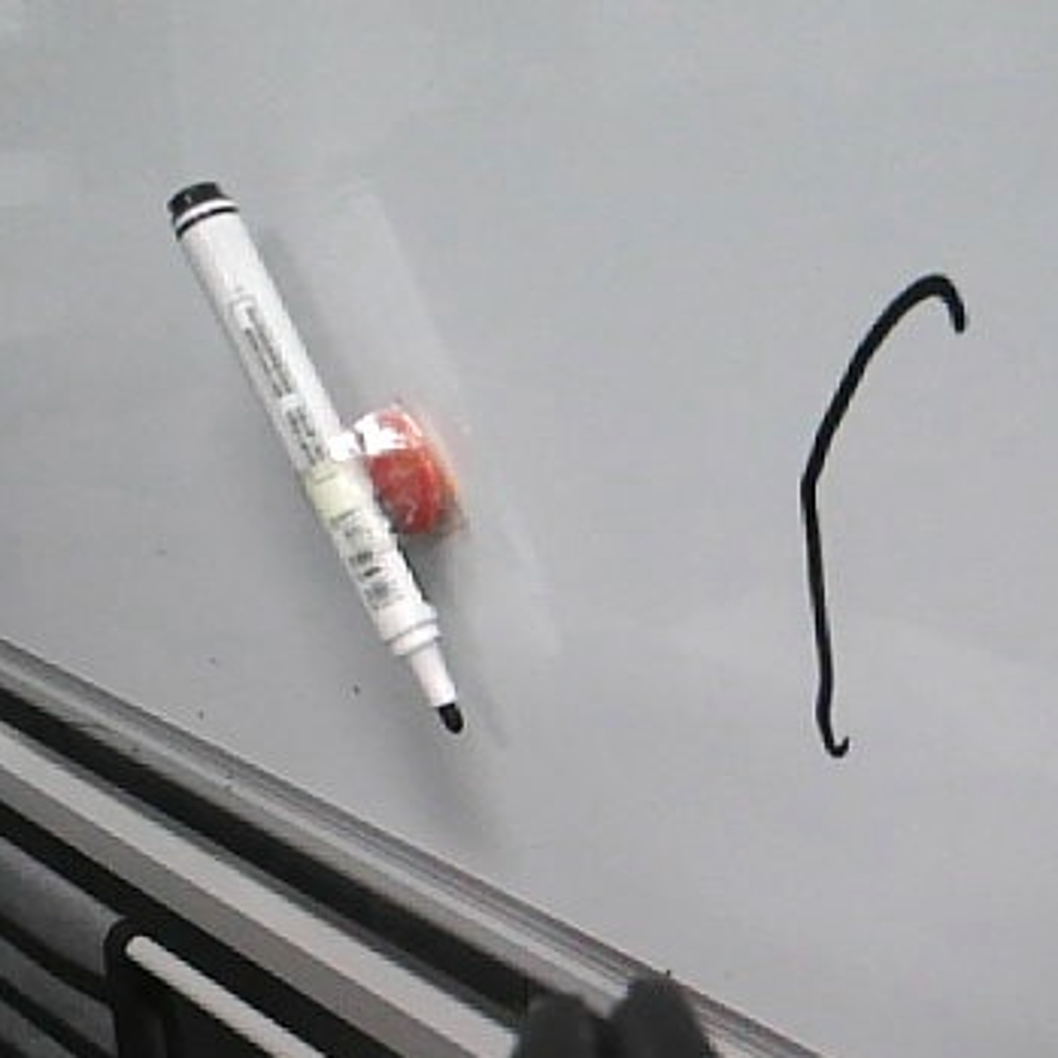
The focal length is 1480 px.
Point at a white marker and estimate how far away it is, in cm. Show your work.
Pixel: (331, 468)
Edges: (191, 190), (459, 727)
Size in the image = sqrt((459 - 191)^2 + (727 - 190)^2) = 600 px
Real size ≈ 13.6 cm
Distance from the camera = focal length * real size / size in the image = 1480 * 13.6 / 600 = 33.5 cm
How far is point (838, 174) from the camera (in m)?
0.259
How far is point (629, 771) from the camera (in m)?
0.341
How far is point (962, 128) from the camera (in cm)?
24.2
